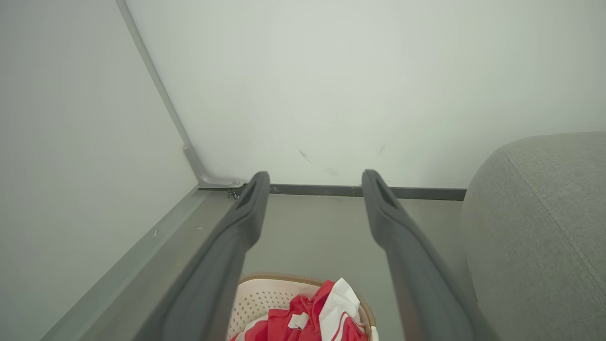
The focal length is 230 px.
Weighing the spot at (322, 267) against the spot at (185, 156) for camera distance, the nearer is the spot at (322, 267).
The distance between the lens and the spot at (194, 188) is 99.4 cm.
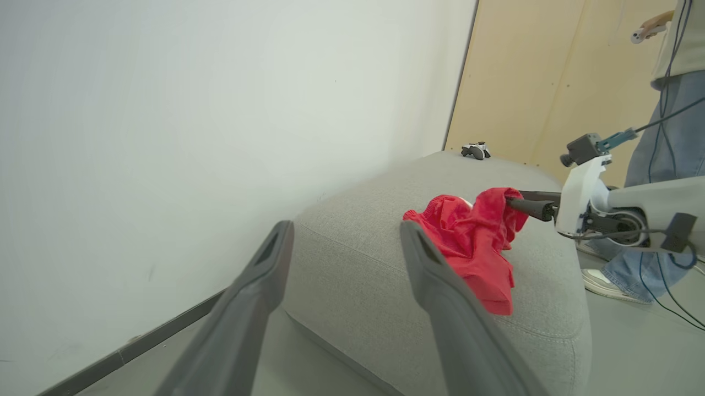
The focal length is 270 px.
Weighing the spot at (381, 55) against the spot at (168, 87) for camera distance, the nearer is the spot at (168, 87).
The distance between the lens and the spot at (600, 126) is 122.7 cm.
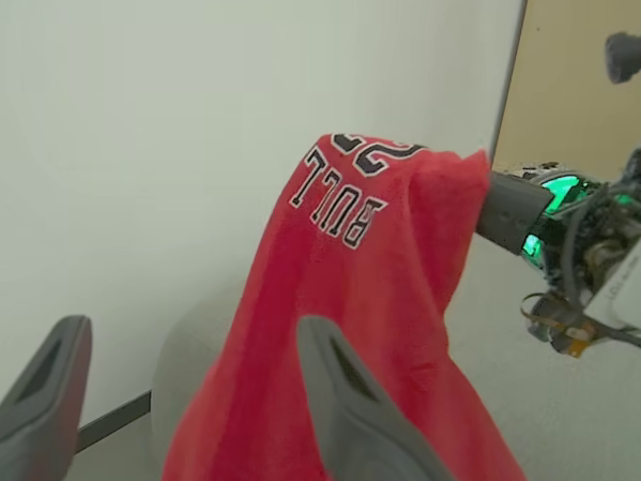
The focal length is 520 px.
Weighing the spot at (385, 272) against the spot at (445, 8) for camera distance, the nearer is the spot at (385, 272).
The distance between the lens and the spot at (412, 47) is 143.9 cm.
